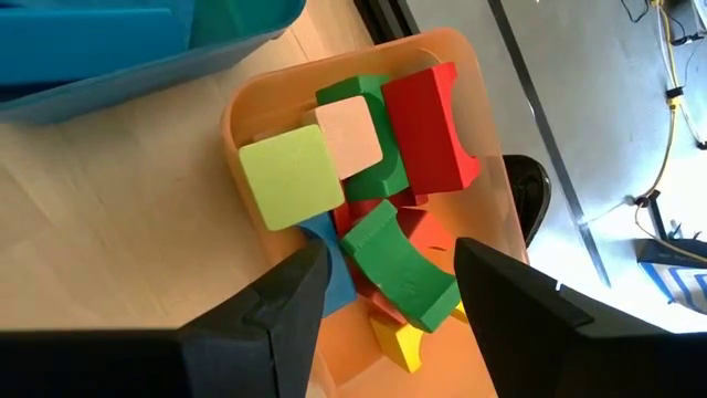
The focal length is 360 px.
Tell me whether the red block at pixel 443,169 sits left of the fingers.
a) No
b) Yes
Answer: a
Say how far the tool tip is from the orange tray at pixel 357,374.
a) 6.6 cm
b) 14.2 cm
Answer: b
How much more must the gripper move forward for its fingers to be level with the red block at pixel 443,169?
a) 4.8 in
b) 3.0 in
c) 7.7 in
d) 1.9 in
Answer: b
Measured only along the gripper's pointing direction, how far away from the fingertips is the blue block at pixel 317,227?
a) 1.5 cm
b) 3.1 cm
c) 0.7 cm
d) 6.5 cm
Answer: d
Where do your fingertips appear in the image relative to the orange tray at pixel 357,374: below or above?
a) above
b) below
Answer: a
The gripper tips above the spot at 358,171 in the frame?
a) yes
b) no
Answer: b
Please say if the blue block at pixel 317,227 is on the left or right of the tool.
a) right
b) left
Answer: b
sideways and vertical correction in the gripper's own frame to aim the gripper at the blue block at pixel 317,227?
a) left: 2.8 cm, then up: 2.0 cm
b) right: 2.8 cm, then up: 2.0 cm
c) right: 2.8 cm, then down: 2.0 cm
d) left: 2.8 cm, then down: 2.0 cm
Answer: d
